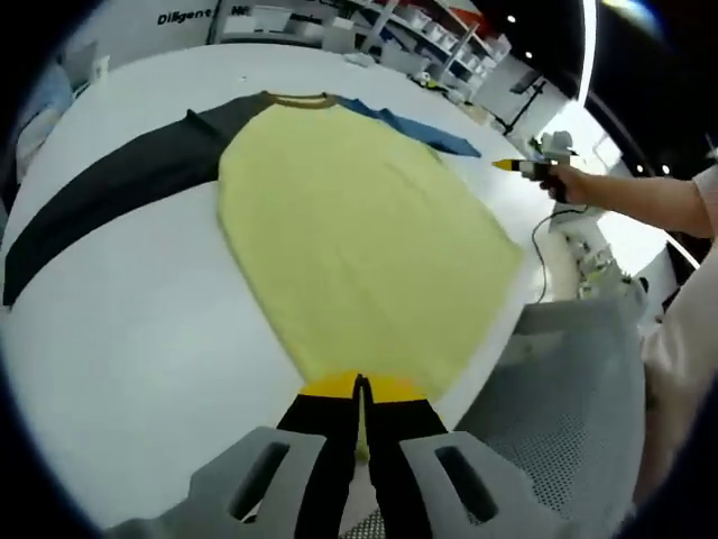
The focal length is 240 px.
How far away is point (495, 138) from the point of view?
1017 millimetres

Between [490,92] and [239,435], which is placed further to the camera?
[490,92]

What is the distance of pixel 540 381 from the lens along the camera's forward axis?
0.163 m

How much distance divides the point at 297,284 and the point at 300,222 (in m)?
0.055

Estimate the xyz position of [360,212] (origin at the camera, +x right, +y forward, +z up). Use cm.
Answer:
(-0.3, 21.9, 5.3)

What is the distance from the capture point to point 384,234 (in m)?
0.217

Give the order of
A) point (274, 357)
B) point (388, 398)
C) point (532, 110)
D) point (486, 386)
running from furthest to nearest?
point (532, 110)
point (486, 386)
point (274, 357)
point (388, 398)

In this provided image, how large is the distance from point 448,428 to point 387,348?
8.5cm

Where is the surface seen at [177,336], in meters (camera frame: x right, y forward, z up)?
(-0.111, 0.106, -0.040)

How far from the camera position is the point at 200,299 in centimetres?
12.3

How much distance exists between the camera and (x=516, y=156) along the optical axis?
1078 mm

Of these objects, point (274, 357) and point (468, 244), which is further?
point (468, 244)

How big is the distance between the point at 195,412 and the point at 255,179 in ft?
0.617

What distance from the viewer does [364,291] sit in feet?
0.580

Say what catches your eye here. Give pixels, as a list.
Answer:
- white table [135,337]
- grey mesh chair [561,393]

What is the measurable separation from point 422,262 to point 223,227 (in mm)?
174

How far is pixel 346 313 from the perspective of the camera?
6.36 inches

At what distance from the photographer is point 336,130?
287 millimetres
